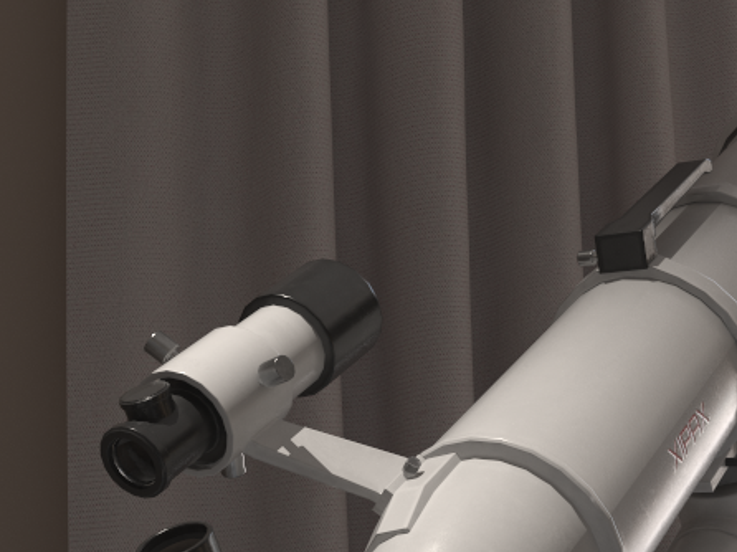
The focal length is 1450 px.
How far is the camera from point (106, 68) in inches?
52.4

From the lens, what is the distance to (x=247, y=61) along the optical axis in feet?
4.49

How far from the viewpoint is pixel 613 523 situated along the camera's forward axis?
53 centimetres

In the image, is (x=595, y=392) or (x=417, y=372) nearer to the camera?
(x=595, y=392)

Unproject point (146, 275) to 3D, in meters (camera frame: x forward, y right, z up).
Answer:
(1.30, -0.19, 0.00)

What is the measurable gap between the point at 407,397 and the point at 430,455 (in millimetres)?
747

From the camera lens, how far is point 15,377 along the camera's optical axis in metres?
1.36

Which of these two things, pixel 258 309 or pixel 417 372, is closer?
pixel 258 309

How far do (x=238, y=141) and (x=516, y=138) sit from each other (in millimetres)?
256

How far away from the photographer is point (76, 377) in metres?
1.28

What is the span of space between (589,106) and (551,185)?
0.55 ft

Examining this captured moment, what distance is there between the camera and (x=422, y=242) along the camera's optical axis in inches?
51.7

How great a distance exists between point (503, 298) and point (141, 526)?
390 millimetres

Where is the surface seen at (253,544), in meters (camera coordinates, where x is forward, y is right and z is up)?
(1.28, -0.10, -0.24)

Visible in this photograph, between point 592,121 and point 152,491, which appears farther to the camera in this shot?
point 592,121

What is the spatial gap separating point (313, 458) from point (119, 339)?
77cm

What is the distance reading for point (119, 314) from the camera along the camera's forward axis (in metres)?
1.29

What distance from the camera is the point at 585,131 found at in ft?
4.81

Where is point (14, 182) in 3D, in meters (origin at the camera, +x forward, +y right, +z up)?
(1.39, -0.32, 0.08)

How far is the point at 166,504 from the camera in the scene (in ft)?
4.18

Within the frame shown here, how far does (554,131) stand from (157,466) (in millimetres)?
903

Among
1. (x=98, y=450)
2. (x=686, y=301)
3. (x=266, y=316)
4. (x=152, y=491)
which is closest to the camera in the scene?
(x=152, y=491)

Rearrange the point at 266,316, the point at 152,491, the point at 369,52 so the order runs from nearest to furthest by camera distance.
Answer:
the point at 152,491, the point at 266,316, the point at 369,52
